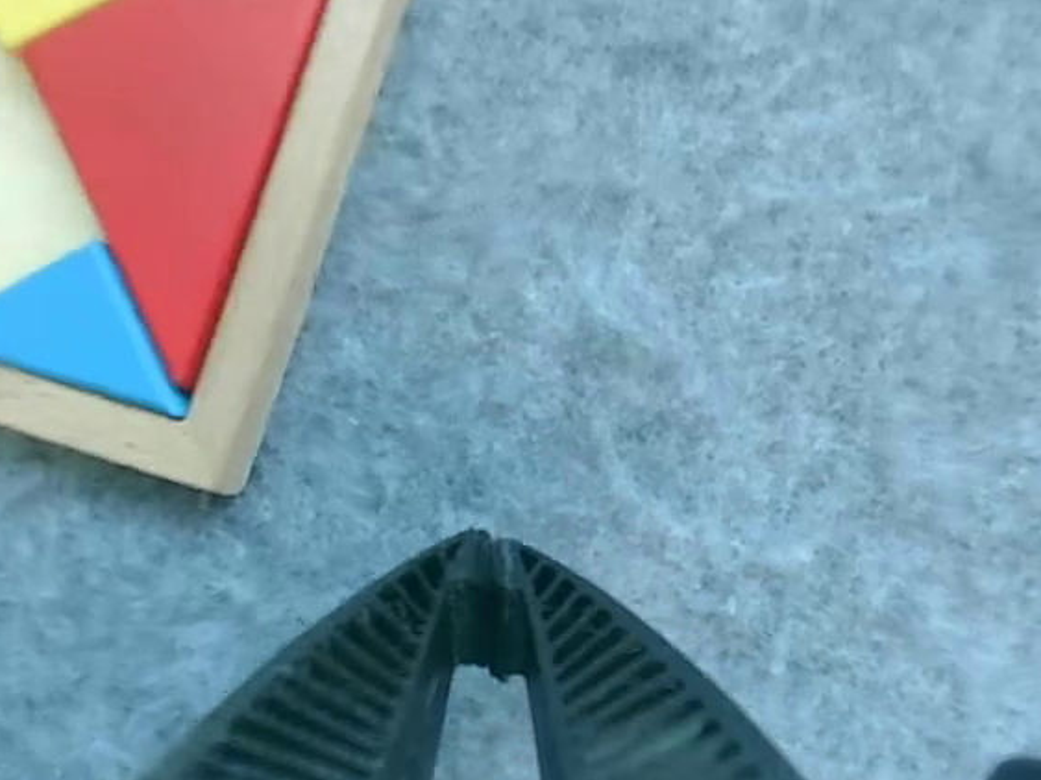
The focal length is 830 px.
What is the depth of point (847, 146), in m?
0.14
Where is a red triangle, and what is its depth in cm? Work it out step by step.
Pixel: (167, 84)
Edge pixels: (43, 96), (268, 172)
Apparent size = √((268 - 43)² + (172 - 96)²) = 237 px
True size ≈ 4.1 cm
Depth = focal length × true size / apparent size = 830 × 4.1 / 237 = 14.4 cm
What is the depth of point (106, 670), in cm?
13.7
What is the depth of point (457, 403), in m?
0.14
